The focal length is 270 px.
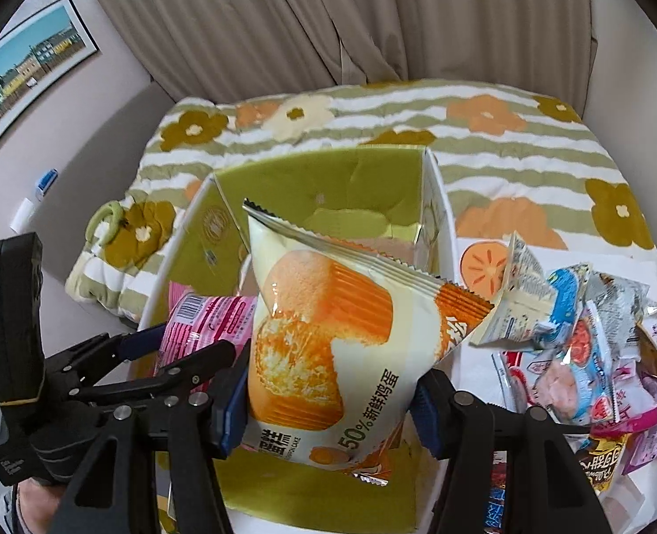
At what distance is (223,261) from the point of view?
316mm

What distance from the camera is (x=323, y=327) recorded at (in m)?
0.08

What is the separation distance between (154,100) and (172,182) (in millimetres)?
817

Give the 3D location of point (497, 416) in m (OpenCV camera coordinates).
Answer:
(0.056, 0.049, 0.066)

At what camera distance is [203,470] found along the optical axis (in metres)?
0.04

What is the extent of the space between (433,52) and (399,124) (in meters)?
0.55

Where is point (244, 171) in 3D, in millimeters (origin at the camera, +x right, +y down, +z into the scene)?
(-94, -107, 280)

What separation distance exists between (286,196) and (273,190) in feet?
0.05

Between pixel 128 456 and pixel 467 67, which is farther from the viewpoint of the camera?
pixel 467 67

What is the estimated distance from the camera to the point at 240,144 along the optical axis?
37.56 inches

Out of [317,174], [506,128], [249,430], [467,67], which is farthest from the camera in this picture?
[467,67]

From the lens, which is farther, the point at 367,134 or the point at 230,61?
the point at 230,61

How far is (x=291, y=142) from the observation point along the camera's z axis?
2.899ft

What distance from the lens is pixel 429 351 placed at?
0.09 meters

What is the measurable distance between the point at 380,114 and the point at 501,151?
44.2 centimetres

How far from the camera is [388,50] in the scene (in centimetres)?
89.5

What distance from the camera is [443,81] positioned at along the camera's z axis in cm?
83.1

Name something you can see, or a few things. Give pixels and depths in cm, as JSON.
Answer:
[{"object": "pink packet", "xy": [208, 320], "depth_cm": 16.4}]
